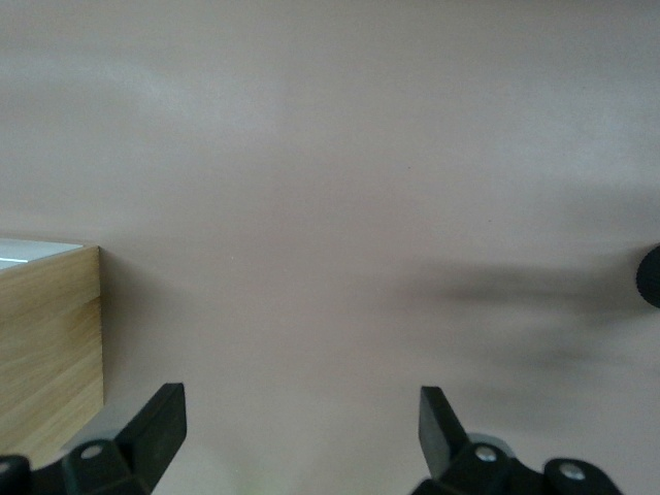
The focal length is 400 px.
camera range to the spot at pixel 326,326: 55.5 centimeters.
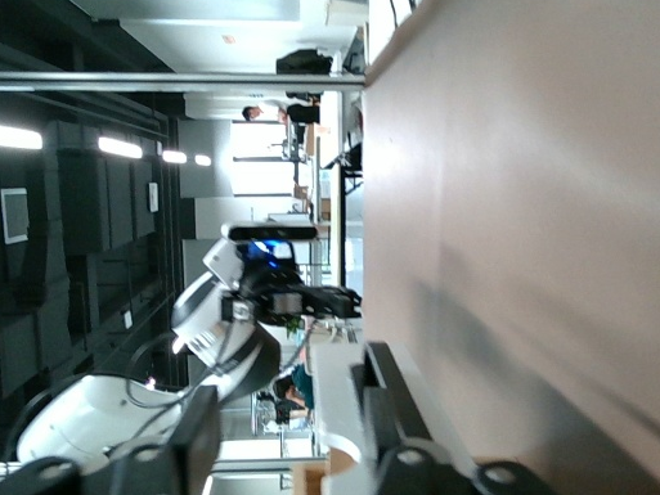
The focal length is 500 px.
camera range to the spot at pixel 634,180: 28.1 centimeters.
